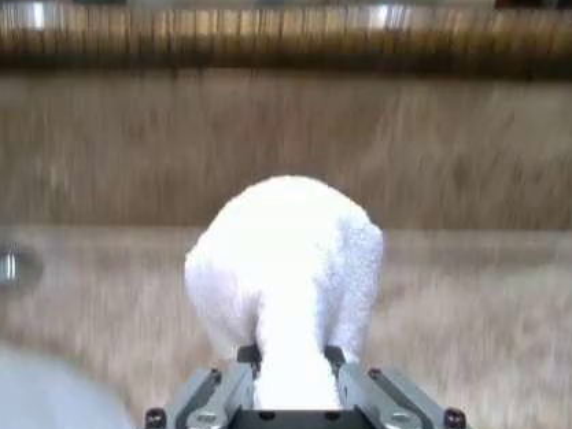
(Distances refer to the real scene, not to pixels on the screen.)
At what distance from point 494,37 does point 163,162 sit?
0.824 ft

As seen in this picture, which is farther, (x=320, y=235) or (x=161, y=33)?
(x=161, y=33)

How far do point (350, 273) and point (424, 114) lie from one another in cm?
15.5

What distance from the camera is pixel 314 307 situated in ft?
0.629

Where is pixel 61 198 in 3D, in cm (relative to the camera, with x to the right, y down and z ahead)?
(-17.8, -1.0, 34.4)

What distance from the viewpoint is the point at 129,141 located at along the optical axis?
1.088ft

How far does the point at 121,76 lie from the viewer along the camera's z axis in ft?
1.043

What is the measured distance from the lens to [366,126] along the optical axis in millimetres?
332

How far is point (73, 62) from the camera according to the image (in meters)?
0.314

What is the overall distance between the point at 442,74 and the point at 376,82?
0.047 metres

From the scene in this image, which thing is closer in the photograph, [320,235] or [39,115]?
[320,235]

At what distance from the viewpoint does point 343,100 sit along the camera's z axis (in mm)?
326

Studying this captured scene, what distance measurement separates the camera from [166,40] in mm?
313

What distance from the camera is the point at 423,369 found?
0.266 metres

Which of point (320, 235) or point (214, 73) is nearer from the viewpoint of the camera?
point (320, 235)

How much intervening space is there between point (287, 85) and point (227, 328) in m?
0.160

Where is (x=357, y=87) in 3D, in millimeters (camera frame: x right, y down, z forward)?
(52, -69, 324)

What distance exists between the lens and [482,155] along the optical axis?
1.120 ft

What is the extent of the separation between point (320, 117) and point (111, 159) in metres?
0.161

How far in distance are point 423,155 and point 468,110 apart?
0.040 meters

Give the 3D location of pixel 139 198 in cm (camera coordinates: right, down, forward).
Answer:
(-11.5, -1.0, 34.5)
